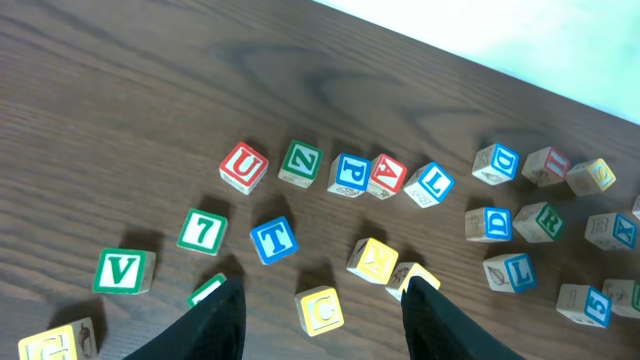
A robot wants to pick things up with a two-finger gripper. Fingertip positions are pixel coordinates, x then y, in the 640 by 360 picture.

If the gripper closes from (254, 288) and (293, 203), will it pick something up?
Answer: Yes

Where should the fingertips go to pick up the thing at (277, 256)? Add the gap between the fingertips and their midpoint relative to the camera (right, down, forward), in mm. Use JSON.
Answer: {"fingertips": [[242, 255], [299, 229]], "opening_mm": 53, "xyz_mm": [-44, 53, 281]}

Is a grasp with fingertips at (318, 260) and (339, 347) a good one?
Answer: Yes

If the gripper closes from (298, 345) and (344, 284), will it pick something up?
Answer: Yes

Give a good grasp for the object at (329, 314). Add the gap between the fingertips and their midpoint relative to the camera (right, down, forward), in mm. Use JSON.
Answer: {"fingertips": [[285, 317], [343, 297]], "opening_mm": 52, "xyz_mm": [-6, 108, 276]}

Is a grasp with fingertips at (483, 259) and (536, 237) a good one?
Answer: No

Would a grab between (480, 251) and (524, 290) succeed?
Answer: Yes

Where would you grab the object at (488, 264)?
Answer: [[488, 296], [512, 246]]

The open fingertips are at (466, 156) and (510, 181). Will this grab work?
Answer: Yes

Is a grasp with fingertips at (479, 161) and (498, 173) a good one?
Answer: No

